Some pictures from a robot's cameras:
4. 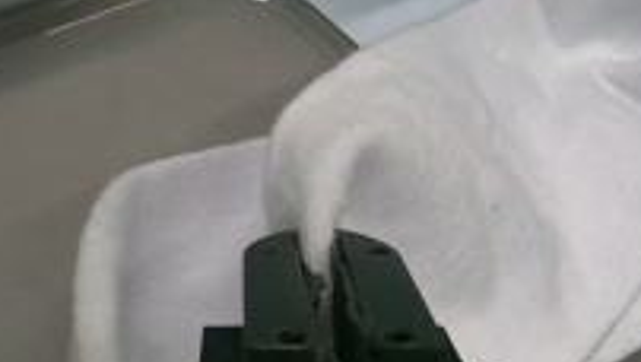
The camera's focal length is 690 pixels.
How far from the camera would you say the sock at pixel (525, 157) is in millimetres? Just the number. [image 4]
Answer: 180
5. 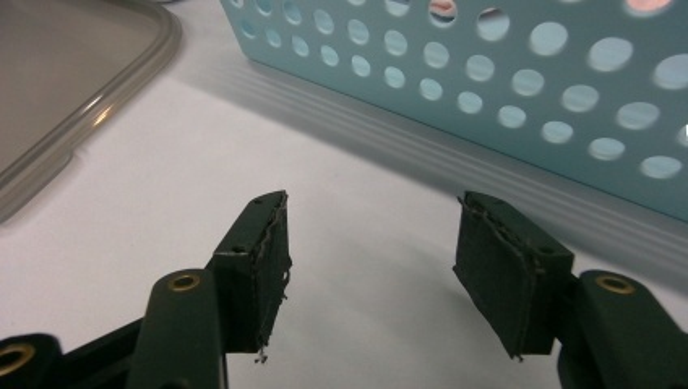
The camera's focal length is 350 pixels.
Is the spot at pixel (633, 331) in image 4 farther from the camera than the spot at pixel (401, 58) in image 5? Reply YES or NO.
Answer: YES.
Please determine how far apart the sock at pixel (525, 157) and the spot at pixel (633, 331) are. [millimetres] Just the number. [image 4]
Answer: 49
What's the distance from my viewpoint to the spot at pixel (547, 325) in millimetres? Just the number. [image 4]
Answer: 141
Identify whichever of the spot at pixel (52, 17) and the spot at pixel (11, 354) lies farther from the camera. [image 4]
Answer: spot at pixel (52, 17)
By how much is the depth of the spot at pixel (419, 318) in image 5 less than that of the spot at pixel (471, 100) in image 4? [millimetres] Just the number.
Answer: 72
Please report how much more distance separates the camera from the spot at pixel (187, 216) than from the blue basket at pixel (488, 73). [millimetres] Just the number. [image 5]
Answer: 26
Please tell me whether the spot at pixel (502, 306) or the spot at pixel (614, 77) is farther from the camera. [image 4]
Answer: spot at pixel (614, 77)
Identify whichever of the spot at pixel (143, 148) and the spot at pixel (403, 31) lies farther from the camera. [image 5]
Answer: spot at pixel (143, 148)
